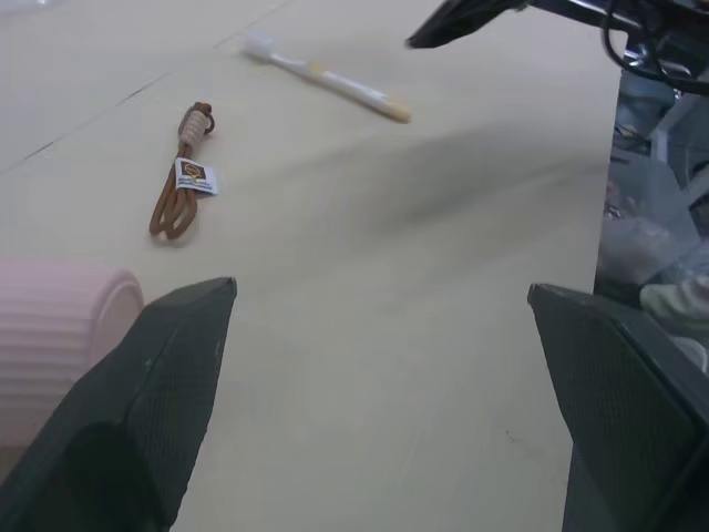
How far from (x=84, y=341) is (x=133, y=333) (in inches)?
4.68

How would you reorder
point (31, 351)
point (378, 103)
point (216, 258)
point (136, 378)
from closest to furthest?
point (136, 378) → point (31, 351) → point (216, 258) → point (378, 103)

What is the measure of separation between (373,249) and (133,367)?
23.7 cm

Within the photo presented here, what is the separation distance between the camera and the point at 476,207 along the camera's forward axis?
329 mm

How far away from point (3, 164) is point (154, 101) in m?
0.12

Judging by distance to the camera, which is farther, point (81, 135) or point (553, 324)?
point (81, 135)

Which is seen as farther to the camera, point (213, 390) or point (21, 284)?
point (21, 284)

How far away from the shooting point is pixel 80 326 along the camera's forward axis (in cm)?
16.6

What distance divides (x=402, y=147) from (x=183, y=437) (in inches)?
12.94

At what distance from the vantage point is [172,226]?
0.28 meters

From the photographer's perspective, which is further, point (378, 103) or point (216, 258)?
point (378, 103)

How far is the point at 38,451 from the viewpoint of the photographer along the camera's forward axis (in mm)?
54

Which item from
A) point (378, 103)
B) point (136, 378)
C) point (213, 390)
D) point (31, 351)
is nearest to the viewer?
point (136, 378)

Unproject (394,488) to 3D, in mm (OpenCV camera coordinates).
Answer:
(19, 103, 203)

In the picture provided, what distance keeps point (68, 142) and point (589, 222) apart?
1.347ft

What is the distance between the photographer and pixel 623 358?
6.8 cm

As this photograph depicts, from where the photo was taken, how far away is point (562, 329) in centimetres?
8.7

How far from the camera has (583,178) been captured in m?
0.37

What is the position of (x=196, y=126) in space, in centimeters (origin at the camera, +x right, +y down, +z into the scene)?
(-12.3, -11.0, 33.9)

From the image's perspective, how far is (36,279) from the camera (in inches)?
6.96

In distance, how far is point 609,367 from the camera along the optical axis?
0.234 feet

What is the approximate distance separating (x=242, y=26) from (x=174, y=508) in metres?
0.52

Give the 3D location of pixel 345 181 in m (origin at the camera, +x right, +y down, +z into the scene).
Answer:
(-0.007, -0.066, 0.333)
